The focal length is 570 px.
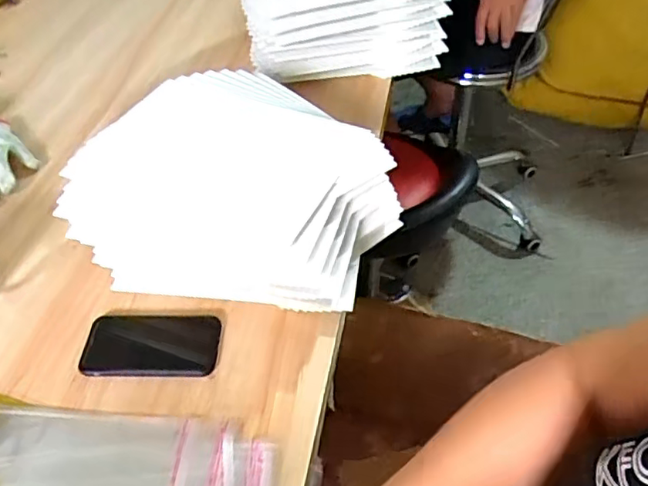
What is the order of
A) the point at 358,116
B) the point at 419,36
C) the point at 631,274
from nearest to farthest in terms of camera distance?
the point at 419,36
the point at 358,116
the point at 631,274

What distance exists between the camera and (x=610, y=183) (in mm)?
2020

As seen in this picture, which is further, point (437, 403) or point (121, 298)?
point (437, 403)

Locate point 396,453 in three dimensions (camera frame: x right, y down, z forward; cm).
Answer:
(15.7, 45.7, 127.0)

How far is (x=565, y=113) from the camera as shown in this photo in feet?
6.87

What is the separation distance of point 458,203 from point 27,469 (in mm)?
838

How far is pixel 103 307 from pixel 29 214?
9.04 inches

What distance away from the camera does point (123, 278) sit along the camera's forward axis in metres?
0.67

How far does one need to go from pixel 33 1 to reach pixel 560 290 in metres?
1.52

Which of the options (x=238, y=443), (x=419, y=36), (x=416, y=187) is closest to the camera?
(x=238, y=443)

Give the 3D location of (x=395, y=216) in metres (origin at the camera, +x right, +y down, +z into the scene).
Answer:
(0.091, -0.034, 0.739)

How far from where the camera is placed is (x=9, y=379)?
0.61 metres

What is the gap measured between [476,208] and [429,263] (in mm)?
262

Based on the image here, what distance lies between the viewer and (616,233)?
1902 mm

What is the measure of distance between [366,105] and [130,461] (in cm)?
74.9

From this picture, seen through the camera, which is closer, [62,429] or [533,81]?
[62,429]

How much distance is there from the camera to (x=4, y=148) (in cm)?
79.8

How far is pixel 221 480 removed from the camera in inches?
21.19

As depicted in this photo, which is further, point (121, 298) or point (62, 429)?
point (121, 298)

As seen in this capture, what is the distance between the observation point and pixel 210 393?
599mm

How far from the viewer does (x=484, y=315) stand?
1.68 meters

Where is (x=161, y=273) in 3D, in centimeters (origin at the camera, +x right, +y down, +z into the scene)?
(-19.0, 3.6, 66.5)

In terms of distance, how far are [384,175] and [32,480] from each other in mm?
472
